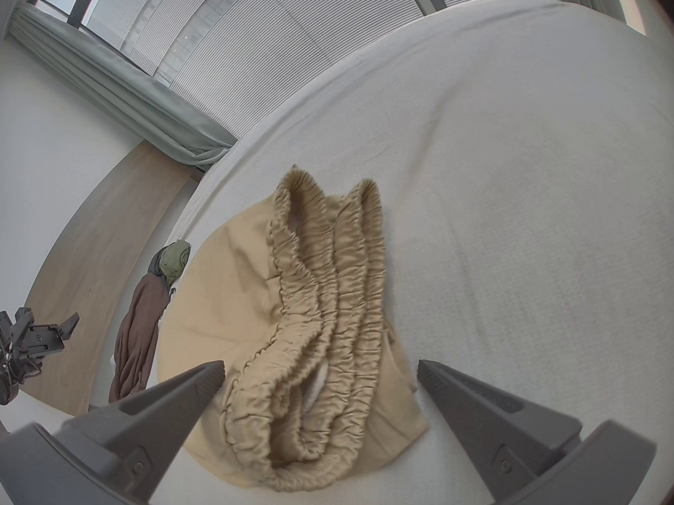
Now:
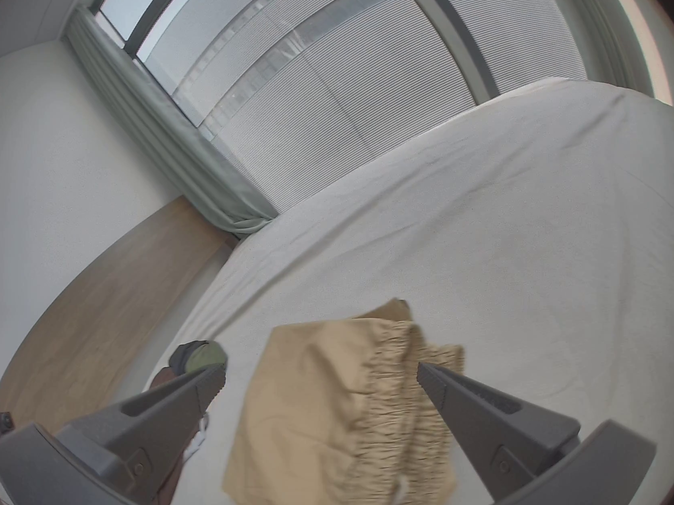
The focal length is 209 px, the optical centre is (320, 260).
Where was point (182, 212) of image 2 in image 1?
[147, 155]
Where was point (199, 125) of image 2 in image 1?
[153, 73]
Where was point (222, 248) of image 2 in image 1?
[189, 182]
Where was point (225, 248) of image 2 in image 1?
[191, 182]
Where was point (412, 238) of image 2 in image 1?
[318, 114]
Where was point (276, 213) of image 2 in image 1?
[235, 140]
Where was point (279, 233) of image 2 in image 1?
[236, 153]
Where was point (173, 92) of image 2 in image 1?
[121, 47]
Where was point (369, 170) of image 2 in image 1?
[313, 84]
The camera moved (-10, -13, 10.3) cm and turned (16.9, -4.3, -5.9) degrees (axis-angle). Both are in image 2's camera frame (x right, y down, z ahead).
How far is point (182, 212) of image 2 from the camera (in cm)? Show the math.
Same point in image 1: (147, 155)
Lens distortion: too large to triangulate
Estimated depth ≈ 104.5 cm
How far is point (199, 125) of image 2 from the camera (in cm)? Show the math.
Same point in image 1: (153, 73)
Lens distortion: too large to triangulate
Estimated depth ≈ 102.0 cm
